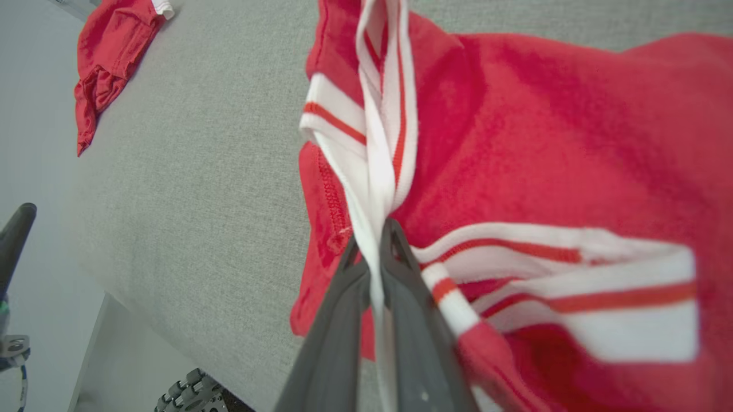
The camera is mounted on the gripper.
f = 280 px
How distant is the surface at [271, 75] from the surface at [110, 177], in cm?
They're about 28.8 centimeters apart.
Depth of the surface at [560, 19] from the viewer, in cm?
14.1 centimeters, roughly.
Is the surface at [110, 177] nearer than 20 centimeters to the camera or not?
nope
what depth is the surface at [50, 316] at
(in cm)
Maybe 72.6 centimeters.
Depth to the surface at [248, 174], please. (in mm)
The depth is 219 millimeters.
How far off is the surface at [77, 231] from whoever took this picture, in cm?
It's about 38.9 centimeters away.
